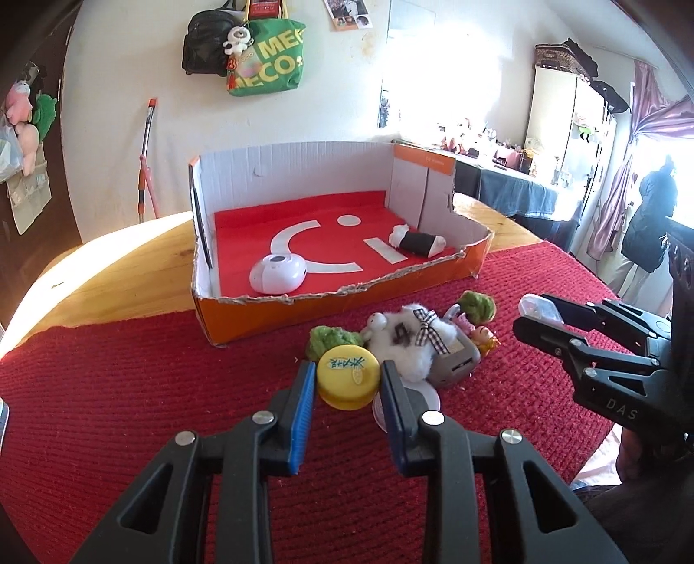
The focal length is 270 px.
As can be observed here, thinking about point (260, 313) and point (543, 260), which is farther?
point (543, 260)

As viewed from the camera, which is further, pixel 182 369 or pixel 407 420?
pixel 182 369

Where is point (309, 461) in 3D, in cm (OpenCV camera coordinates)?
(-2.0, 8.5, 12.3)

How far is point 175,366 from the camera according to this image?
158mm

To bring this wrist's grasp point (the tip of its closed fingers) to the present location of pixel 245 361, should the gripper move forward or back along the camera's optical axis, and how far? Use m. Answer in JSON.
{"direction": "forward", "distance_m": 0.040}

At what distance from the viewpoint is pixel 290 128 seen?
107.0cm

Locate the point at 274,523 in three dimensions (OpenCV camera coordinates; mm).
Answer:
(-36, 108, 93)

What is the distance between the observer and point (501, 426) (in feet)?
0.456

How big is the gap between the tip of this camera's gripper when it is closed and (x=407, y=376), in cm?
4.1

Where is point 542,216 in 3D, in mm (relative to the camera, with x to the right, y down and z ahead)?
(1041, -454, 1086)

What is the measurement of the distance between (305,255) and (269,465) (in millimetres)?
235

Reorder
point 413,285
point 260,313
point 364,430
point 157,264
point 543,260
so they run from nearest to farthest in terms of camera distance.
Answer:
point 364,430 < point 260,313 < point 413,285 < point 157,264 < point 543,260

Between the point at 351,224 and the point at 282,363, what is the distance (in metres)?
0.234

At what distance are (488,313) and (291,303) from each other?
6.15 inches

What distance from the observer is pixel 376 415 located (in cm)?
14.3

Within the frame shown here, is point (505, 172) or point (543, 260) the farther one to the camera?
point (505, 172)

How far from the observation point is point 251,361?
171mm

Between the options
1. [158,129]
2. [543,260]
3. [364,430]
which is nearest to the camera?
[364,430]

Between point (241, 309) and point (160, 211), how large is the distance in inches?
52.90

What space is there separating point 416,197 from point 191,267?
0.302 metres

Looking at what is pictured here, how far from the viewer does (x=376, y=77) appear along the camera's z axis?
3.291 ft

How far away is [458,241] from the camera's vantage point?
0.293m

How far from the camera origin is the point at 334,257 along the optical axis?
27.7cm

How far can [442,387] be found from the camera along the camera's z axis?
0.160 meters

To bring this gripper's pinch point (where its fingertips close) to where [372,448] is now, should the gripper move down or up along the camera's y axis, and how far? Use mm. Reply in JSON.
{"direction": "down", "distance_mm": 47}

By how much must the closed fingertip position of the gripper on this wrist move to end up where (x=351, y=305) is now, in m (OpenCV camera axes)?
(0.003, -0.032, 0.071)

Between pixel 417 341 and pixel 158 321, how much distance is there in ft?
0.686
